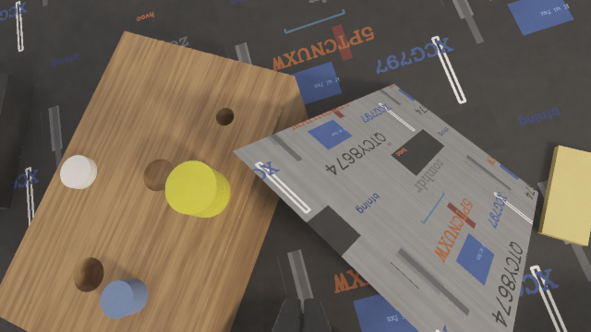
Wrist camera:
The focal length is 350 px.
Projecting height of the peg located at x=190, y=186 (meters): 0.023
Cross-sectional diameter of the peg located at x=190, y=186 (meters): 0.030
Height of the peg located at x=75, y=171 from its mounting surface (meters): 0.006
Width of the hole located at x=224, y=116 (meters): 0.012
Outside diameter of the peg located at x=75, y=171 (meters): 0.021
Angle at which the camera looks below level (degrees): 74
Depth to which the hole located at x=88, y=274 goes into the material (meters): 0.016
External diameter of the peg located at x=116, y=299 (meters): 0.020
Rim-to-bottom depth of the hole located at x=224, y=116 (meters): 0.017
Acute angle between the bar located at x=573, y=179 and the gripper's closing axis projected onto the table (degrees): 73
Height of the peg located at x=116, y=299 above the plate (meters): 0.014
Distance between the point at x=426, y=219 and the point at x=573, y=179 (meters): 0.152
